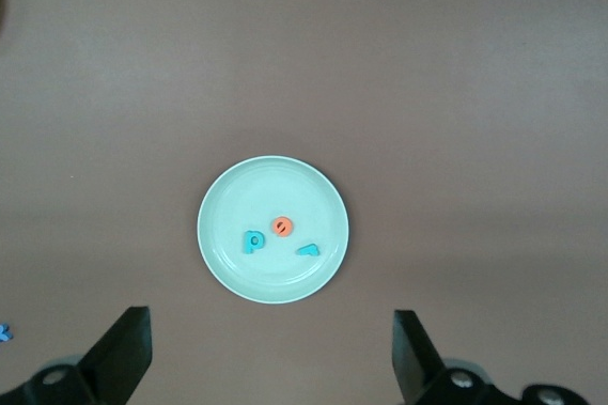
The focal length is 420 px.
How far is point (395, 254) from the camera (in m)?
0.563
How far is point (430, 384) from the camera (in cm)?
10.6
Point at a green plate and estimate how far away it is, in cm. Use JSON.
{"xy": [263, 188], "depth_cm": 55.3}
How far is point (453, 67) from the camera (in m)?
0.535
